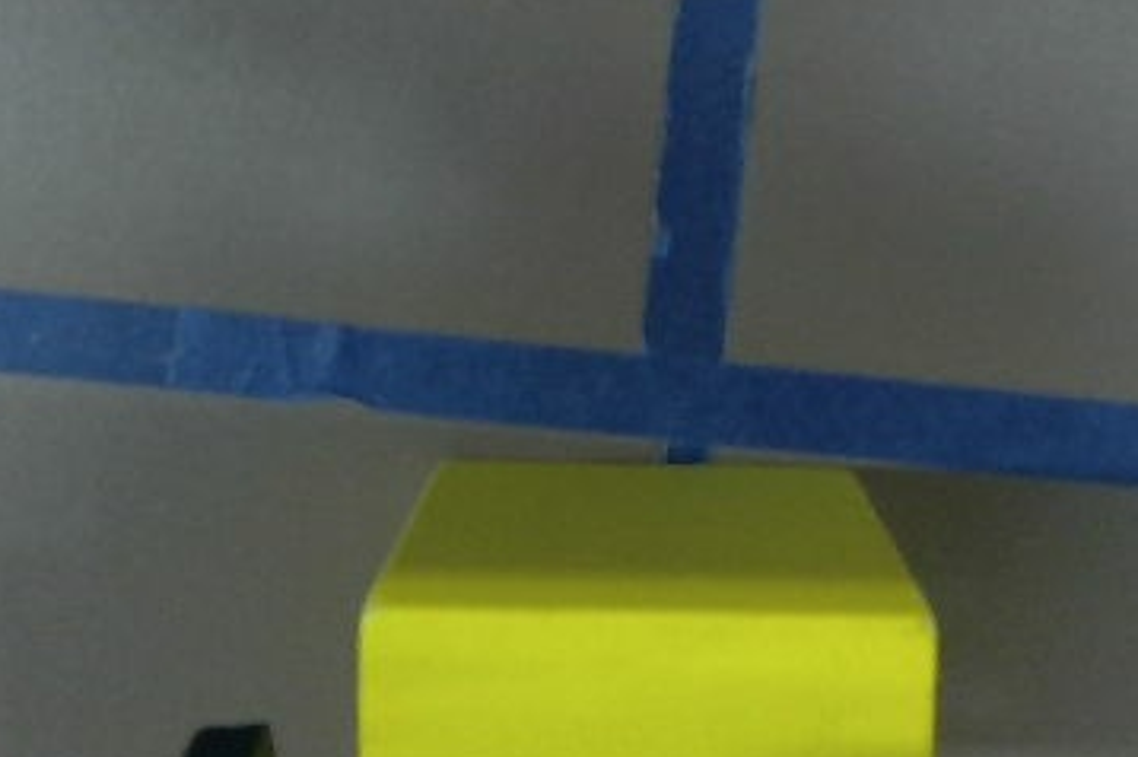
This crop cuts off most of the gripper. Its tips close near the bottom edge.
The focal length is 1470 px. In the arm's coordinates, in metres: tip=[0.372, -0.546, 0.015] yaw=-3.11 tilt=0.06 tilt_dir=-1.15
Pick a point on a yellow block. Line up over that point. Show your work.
Yellow block: at (650, 707)
Going straight down, the gripper lands at: (714, 751)
Error right in the image ≈ -0.007 m
Error up in the image ≈ 0.018 m
Image right, in the arm's axes = (cos(yaw), sin(yaw)) = (cos(-3.11), sin(-3.11)) = (-1.000, -0.032)
Image up, in the arm's axes = (-sin(yaw), cos(yaw)) = (0.032, -1.000)
Move = error right * image right + error up * image up = -0.007 * (-1.000, -0.032) + 0.018 * (0.032, -1.000) = (0.008, -0.018) m
Target = tip + move = (0.372, -0.546) + (0.008, -0.018) = (0.380, -0.564) m
Length of the move = sqrt(0.008^2 + (-0.018)^2) = 0.01970 m
Lined up before the move (within 0.02 m)? 0.01970 < 0.02, so yes
